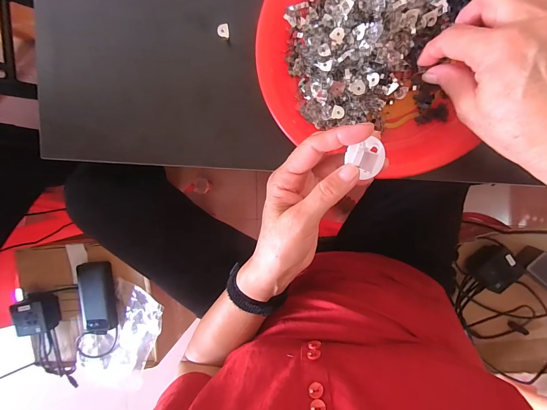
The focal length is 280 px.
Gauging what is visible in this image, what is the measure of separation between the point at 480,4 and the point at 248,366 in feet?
1.186

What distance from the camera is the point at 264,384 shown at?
257 millimetres

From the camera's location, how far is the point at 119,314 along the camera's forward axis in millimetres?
635

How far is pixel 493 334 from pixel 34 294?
3.364 feet

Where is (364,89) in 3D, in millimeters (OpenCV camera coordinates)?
(83, -105, 255)

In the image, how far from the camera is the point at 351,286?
0.352 metres

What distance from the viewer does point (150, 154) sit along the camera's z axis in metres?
0.315

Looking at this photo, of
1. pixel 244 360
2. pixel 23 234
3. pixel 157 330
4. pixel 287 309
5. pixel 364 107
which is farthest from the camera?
pixel 23 234

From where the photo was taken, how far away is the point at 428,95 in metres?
0.265

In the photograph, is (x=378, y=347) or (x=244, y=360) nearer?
(x=378, y=347)

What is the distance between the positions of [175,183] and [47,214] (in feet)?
1.707

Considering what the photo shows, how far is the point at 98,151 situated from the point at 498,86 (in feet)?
1.219

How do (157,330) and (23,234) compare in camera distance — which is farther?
(23,234)

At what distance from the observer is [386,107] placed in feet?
0.895

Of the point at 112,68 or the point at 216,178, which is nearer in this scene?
the point at 112,68

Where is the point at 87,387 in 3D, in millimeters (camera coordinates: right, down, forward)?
(-926, 914, 1405)

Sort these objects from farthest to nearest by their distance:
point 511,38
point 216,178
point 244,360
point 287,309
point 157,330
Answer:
point 216,178 → point 157,330 → point 287,309 → point 244,360 → point 511,38

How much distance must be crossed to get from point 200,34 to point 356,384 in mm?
367

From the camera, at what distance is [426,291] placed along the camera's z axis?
1.262 ft

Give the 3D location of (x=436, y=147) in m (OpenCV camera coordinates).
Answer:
(0.151, -0.054, 0.261)

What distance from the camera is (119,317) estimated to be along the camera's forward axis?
2.084 feet

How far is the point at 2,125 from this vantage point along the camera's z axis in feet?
1.920
